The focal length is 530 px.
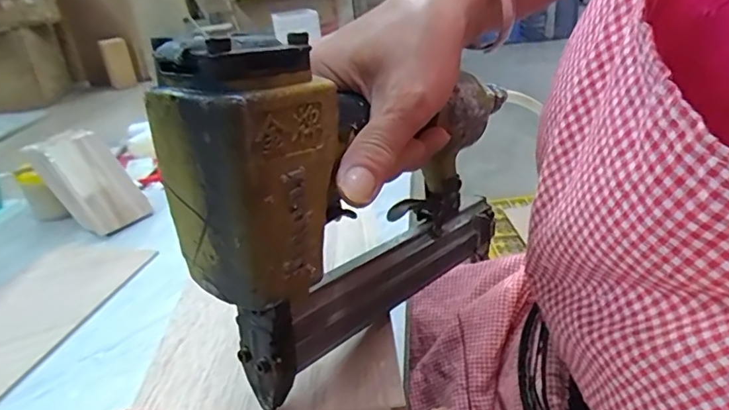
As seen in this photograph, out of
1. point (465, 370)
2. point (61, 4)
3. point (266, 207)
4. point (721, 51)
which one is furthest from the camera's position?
point (61, 4)

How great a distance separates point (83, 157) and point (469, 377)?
0.536 m

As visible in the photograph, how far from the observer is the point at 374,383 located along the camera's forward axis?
270mm

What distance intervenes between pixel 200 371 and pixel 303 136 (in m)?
0.163

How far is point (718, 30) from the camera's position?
0.526ft

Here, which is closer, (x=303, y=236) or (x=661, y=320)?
(x=661, y=320)

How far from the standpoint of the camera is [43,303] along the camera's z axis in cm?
51.0

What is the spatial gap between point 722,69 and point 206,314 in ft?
0.973

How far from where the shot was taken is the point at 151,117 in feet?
0.663

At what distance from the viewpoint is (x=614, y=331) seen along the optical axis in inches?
6.91

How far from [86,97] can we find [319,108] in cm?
157.5

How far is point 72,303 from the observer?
0.502 meters

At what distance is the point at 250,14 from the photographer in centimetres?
162.8

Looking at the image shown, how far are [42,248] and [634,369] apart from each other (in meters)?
0.666

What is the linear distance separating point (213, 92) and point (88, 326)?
382 millimetres

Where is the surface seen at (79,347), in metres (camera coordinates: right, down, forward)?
(-0.244, 0.121, 0.446)

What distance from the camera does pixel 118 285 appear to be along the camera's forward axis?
1.717 feet

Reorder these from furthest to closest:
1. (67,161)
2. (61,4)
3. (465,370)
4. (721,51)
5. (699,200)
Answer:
(61,4), (67,161), (465,370), (721,51), (699,200)

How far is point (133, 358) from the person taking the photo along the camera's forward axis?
0.426 m

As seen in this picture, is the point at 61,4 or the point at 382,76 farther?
the point at 61,4

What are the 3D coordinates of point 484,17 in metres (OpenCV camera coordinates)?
(0.064, -0.099, 0.283)

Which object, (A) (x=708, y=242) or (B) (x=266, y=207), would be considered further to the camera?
(B) (x=266, y=207)

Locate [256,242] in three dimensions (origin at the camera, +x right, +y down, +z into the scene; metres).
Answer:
(-0.041, 0.014, 0.197)
